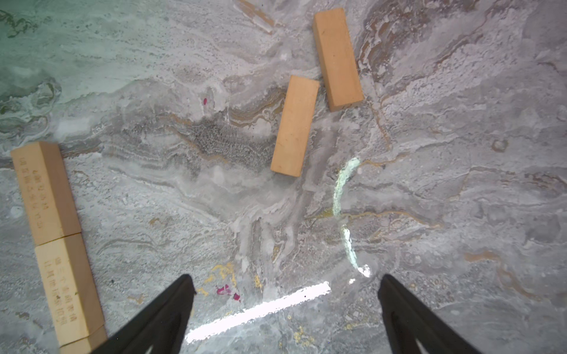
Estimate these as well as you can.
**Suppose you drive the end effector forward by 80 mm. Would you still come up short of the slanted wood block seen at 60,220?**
No

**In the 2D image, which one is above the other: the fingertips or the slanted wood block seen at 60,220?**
The slanted wood block seen at 60,220

